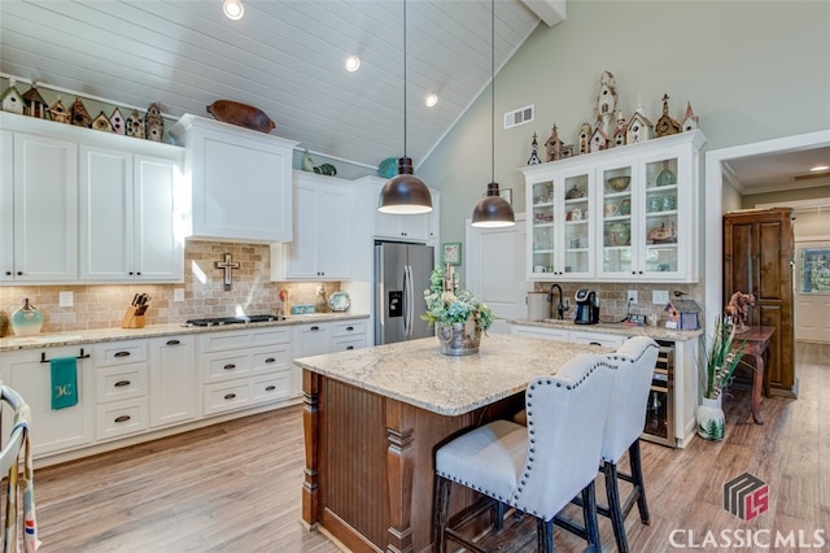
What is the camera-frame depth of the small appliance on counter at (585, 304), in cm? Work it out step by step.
Edges: (586, 288), (586, 324)
Actual span parallel to the image plane ~ 33.1 cm
Span in pixels = 324 - 288 = 36 px
Focal length ~ 410 px
Distance from the camera = focal length * actual span / span in pixels = 410 * 33.1 / 36 = 377.0 cm
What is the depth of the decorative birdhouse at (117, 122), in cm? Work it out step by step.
Edges: (115, 107), (122, 135)
Actual span parallel to the image plane ~ 23.5 cm
Span in pixels = sqrt((122 - 115)**2 + (135 - 107)**2) = 29 px
Distance from the camera = focal length * actual span / span in pixels = 410 * 23.5 / 29 = 332.2 cm
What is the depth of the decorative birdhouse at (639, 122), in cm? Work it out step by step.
Edges: (640, 104), (640, 142)
Actual span parallel to the image plane ~ 33.3 cm
Span in pixels = 142 - 104 = 38 px
Distance from the camera = focal length * actual span / span in pixels = 410 * 33.3 / 38 = 359.3 cm
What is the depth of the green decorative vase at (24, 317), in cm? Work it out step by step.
Edges: (26, 297), (26, 336)
Actual span parallel to the image plane ~ 28.8 cm
Span in pixels = 336 - 297 = 39 px
Distance from the camera = focal length * actual span / span in pixels = 410 * 28.8 / 39 = 302.8 cm
